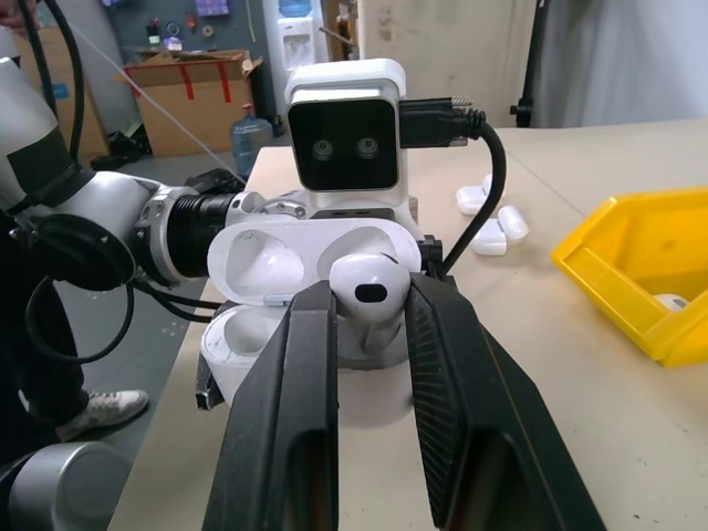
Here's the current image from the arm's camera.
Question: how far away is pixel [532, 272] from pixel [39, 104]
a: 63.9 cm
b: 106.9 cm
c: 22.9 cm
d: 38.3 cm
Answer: d

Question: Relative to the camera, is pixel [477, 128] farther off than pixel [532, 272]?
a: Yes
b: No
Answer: b

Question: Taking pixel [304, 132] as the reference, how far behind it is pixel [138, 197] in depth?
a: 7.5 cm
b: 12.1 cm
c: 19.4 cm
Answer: b

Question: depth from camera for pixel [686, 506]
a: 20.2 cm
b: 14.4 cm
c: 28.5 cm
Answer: a

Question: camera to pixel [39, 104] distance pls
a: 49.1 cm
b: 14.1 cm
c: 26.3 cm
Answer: c

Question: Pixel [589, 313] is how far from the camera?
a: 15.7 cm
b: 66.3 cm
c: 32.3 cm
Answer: c

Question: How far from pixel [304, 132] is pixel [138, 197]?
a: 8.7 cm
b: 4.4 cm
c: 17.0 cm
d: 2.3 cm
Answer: c

